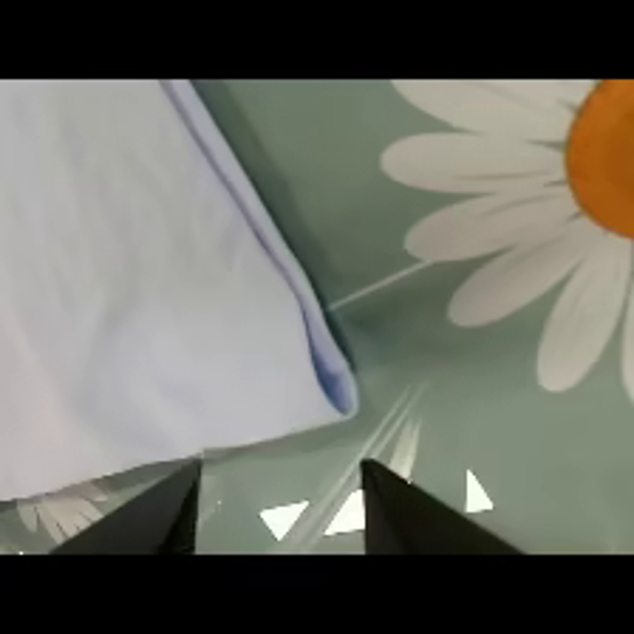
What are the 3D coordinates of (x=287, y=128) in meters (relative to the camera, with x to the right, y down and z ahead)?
(0.004, -0.065, 0.190)

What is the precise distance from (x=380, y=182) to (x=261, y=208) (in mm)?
39

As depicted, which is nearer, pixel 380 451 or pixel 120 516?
pixel 120 516

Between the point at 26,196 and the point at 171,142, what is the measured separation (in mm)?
83

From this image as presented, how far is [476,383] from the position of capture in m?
0.200

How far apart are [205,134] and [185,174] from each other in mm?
18

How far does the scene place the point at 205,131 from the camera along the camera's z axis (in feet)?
0.655

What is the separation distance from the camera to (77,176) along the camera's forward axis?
241 millimetres

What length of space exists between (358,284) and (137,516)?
0.328 ft

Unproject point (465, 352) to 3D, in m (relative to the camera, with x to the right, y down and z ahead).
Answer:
(0.058, 0.000, 0.197)

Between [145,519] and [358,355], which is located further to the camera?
[358,355]

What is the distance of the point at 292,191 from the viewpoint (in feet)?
0.653

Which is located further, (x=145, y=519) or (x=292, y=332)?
(x=292, y=332)

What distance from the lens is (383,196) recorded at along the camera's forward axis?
185 mm

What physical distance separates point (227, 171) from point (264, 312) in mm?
50

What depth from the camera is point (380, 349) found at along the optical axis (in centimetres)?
21.3

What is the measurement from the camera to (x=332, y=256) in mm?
204

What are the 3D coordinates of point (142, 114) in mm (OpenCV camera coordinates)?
(-43, -77, 211)

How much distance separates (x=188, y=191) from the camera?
217mm

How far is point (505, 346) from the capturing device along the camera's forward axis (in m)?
0.190
